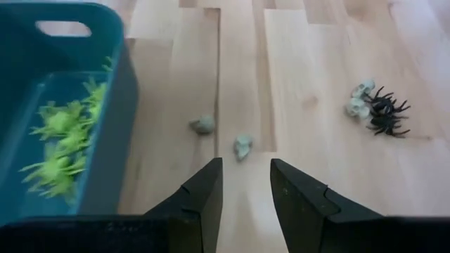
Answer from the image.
Compute the lateral displacement of the teal bin at (49, 62) from the center of the fingertips.
left 147 mm
Compute the lateral displacement of the green spider at (60, 117) from the center of the fingertips.
left 131 mm
How far should I advance the hand so its fingertips are level with the teal bin at (49, 62)?
approximately 84 mm
If the gripper moves 30 mm in the direction it points, is it still short of the green spider at (60, 117), or not?
yes
up/down in my cam frame to face the teal bin at (49, 62)
up
